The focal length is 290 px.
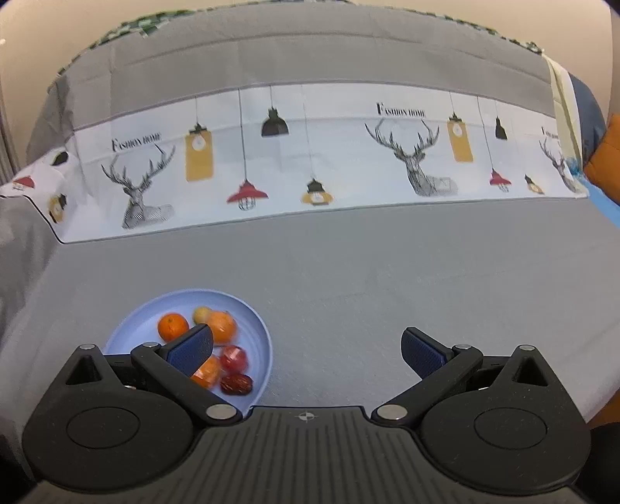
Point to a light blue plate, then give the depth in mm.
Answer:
[132, 326], 307 mm

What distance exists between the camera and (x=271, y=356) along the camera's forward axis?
0.272m

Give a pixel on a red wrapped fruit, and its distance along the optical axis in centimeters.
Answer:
(233,358), 27.2 centimeters

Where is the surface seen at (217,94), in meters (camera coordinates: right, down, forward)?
(-0.194, -0.356, 0.538)

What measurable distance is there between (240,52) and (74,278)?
57.0cm

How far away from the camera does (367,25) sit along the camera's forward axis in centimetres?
52.0

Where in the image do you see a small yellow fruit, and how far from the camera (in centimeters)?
(202, 313), 31.7 centimeters

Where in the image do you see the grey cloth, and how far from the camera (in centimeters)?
[349,271], 40.6 centimeters

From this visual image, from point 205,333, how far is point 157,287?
32.0 centimetres

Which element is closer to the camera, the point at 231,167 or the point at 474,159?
the point at 231,167

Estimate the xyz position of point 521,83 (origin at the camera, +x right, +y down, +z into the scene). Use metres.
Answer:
(0.666, -0.545, 0.591)

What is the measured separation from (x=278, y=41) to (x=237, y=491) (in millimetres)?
712

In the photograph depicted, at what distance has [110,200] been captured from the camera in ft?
1.810

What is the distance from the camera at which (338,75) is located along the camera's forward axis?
555mm

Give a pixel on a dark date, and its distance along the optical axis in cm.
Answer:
(236, 384), 25.6 cm

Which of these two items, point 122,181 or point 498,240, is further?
point 122,181

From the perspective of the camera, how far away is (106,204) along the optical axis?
0.551 metres

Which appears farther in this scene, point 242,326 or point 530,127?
point 530,127

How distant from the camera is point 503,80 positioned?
1.923ft

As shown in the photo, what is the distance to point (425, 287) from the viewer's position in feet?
1.233

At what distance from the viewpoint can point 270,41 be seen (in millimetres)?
513

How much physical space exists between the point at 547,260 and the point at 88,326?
76.5 centimetres
